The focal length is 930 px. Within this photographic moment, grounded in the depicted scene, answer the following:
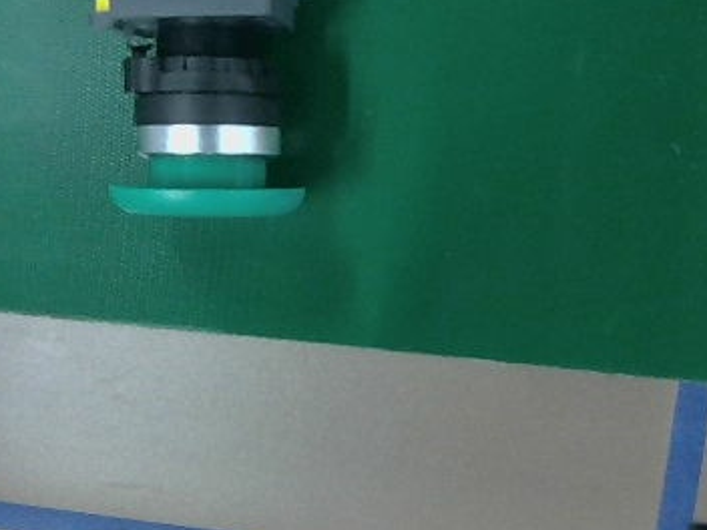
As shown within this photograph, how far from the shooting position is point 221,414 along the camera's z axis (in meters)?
0.294

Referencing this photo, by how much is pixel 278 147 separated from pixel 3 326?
14.7cm

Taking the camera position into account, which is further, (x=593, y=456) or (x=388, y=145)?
(x=593, y=456)

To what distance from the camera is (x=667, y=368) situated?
0.204 metres

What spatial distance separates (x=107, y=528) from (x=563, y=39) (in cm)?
21.3

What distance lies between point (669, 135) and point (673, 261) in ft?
0.088

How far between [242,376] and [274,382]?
0.010 meters

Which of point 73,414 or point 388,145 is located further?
point 73,414

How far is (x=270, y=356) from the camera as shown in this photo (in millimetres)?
289

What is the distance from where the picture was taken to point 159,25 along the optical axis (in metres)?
0.180

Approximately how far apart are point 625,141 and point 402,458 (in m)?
0.134

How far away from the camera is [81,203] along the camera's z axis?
0.211m

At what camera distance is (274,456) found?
29.5 cm

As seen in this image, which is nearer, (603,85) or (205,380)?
(603,85)

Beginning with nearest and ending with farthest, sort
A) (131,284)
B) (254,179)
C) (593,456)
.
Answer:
(254,179) → (131,284) → (593,456)

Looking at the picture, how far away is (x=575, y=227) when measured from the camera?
0.659 feet

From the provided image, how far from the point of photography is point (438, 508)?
11.53 inches

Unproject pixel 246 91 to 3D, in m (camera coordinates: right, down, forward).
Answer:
(-0.021, -0.034, 0.180)

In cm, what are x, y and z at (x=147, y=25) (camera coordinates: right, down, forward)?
(-4.1, -4.7, 18.1)

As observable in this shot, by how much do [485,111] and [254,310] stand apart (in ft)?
0.221

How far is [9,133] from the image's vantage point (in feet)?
0.687

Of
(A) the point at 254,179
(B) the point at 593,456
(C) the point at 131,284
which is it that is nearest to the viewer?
(A) the point at 254,179

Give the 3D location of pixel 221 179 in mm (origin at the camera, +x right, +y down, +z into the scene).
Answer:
(-26, -17, 184)
